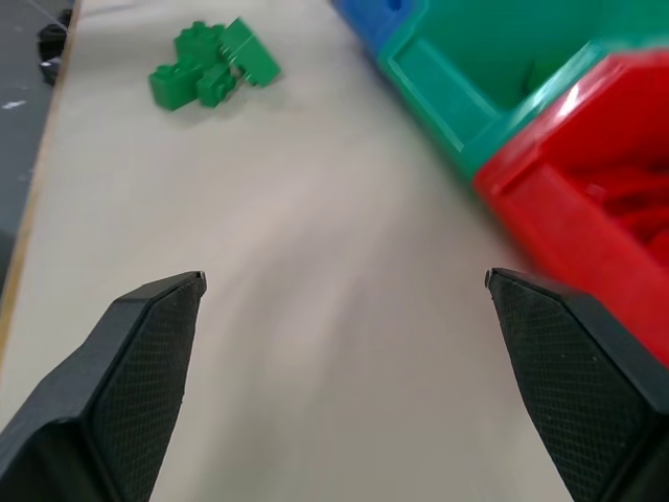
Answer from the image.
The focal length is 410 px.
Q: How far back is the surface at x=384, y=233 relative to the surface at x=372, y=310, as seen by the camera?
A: That's about 1.1 in.
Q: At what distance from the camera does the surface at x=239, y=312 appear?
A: It's 6.4 in away.
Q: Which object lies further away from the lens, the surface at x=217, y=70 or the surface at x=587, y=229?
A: The surface at x=217, y=70 is further away.
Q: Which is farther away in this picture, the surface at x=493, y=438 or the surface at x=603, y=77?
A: The surface at x=603, y=77 is further.
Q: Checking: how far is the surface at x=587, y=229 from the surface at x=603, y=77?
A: It comes to 2.3 in.
